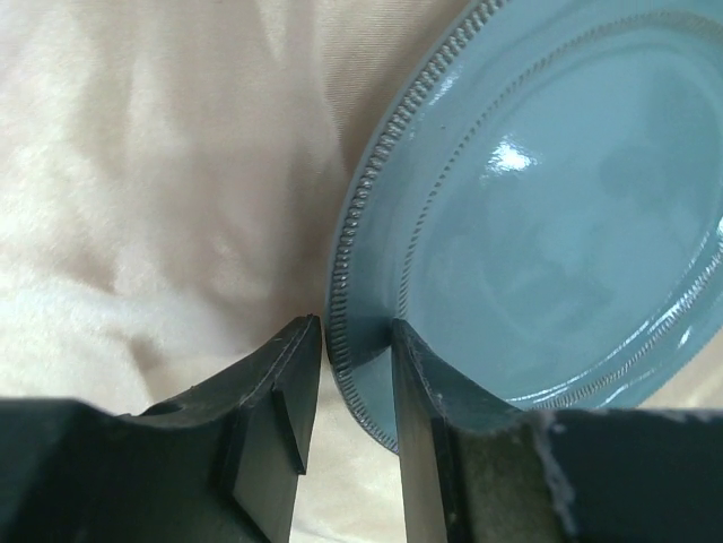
- the cloth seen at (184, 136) lateral offset from jaws: 4.3 cm left
- the plate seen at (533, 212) offset left or right of the fingertips: 6.4 cm right
